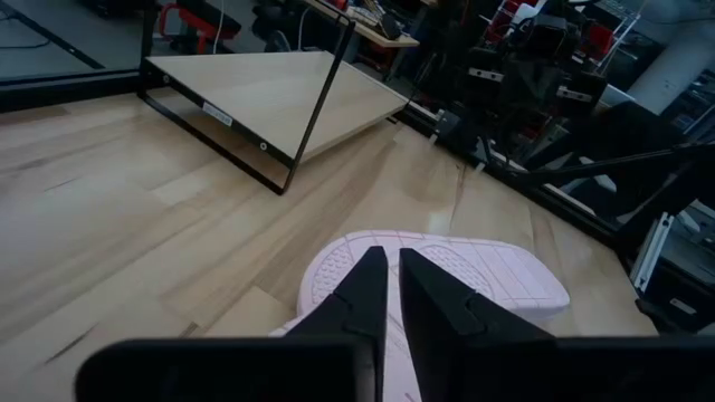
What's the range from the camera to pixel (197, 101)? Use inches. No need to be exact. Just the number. 14
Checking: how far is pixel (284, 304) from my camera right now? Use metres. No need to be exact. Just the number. 0.27
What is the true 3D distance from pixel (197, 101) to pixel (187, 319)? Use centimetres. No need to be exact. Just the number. 23
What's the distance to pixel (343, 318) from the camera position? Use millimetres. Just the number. 63
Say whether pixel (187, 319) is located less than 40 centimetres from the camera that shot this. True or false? True.
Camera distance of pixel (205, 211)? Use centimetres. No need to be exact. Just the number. 31
